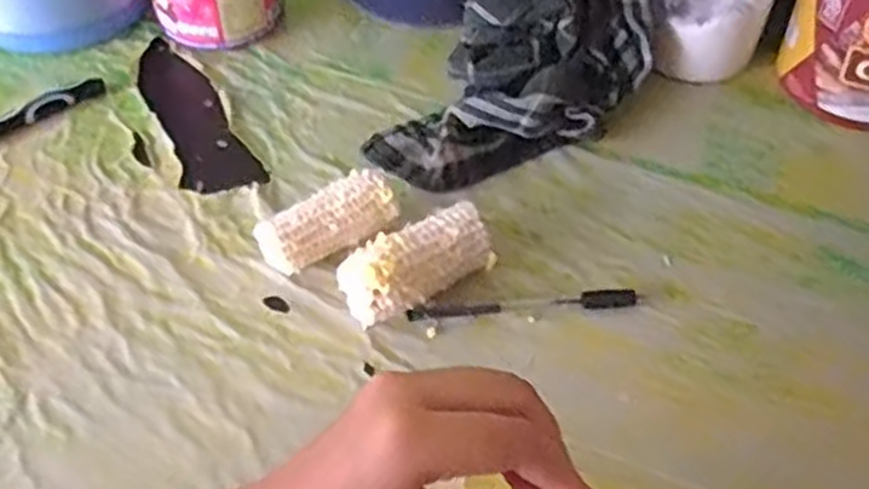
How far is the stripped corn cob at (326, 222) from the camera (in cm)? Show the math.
Edge pixels: (263, 258), (391, 187)
Actual size parallel to the image plane: about 8.5 cm
Size in pixels = sqrt((391 - 263)^2 + (258 - 187)^2) = 146 px
Focal length: about 840 px
Depth = focal length * actual size / size in pixels = 840 * 8.5 / 146 = 48.9 cm
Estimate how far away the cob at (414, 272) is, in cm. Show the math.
Edge pixels: (344, 294), (487, 229)
Actual size parallel to the image plane: about 8.8 cm
Size in pixels = sqrt((487 - 344)^2 + (294 - 229)^2) = 157 px
Depth = focal length * actual size / size in pixels = 840 * 8.8 / 157 = 47.1 cm
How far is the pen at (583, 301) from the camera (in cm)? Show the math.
Edge pixels: (406, 311), (642, 296)
Actual size parallel to the image plane: about 13.3 cm
Size in pixels = sqrt((642 - 406)^2 + (311 - 296)^2) = 236 px
Depth = focal length * actual size / size in pixels = 840 * 13.3 / 236 = 47.3 cm
